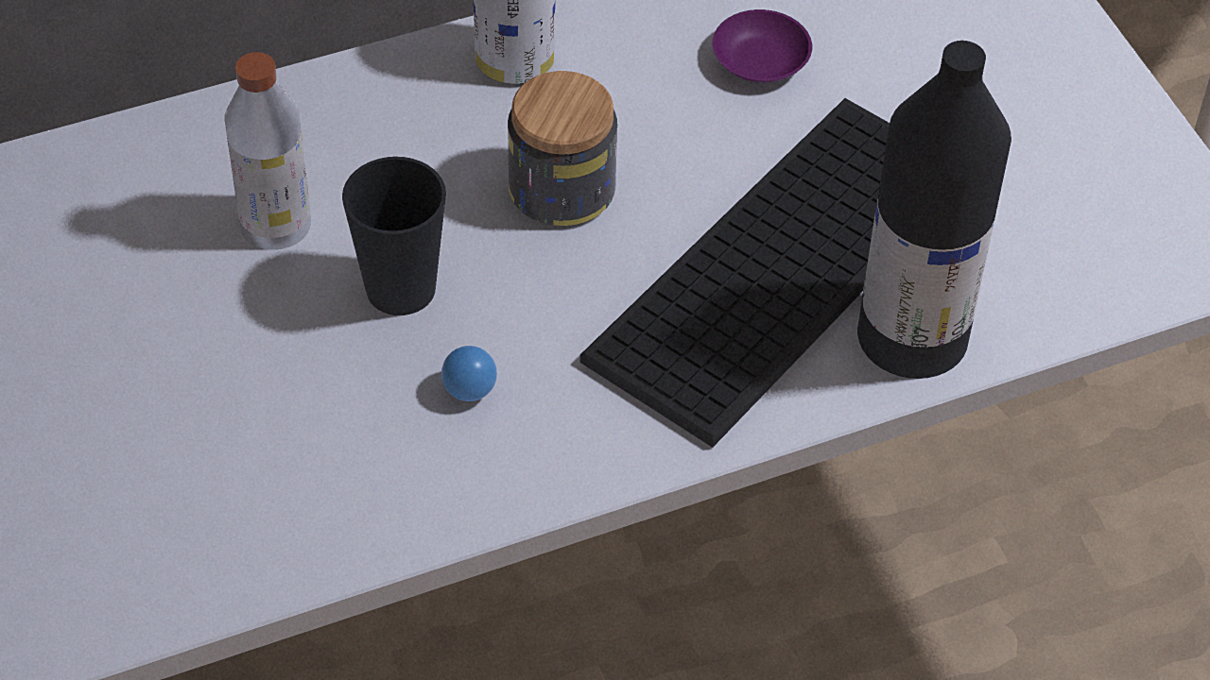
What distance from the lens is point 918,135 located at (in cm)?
177.1

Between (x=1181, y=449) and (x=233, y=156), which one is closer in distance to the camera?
(x=233, y=156)

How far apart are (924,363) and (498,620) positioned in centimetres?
74.2

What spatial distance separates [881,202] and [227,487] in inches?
20.94

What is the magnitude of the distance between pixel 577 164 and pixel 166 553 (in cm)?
44.5

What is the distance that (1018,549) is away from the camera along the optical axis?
2599 millimetres

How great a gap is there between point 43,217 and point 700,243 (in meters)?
0.53

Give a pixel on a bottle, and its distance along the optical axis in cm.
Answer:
[267, 157], 193.8 cm

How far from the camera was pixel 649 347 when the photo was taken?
1947 mm

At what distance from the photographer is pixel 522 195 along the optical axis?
6.660ft

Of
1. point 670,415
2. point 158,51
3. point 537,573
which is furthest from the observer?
point 537,573

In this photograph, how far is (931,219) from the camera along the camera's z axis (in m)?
1.81

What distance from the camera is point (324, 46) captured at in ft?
7.81

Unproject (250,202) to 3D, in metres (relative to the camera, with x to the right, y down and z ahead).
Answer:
(-0.281, -0.109, 1.984)

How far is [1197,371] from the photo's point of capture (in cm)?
274.9

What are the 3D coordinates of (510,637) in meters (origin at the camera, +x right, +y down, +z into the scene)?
(-0.095, 0.300, 2.521)

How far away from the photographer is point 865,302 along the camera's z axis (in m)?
1.94

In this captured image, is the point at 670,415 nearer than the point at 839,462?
Yes
